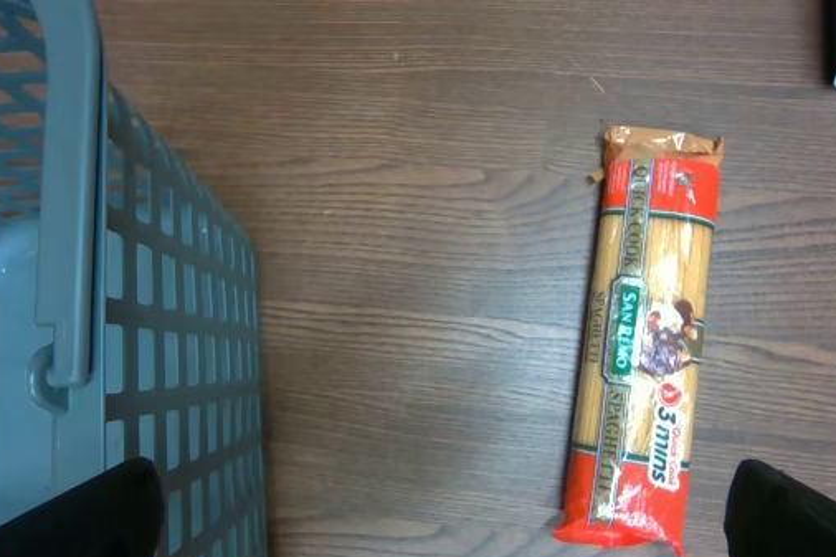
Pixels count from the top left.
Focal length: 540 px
which way to nudge the arm for the basket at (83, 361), left or right
Left for the basket.
Is the gripper going to be short of the basket even after moving 10 cm in the direction it points? Write 1 for yes and 0 for no.
0
